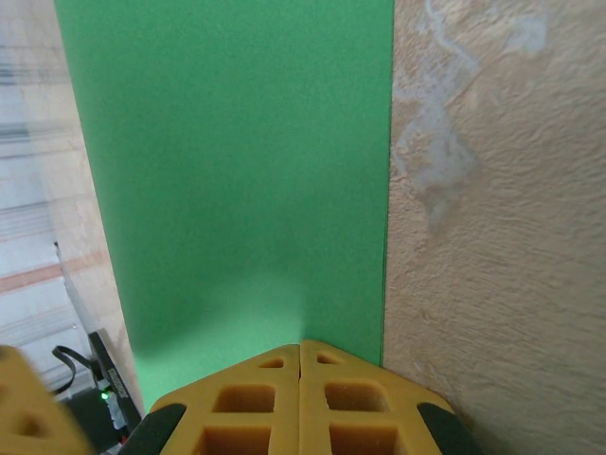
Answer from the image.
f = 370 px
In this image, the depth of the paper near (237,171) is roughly 9.0 cm.
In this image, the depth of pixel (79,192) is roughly 29.4 cm.
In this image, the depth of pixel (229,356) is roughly 11.9 cm.
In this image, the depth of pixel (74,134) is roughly 24.7 cm.
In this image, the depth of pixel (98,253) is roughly 29.5 cm.
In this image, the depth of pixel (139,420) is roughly 35.6 cm.
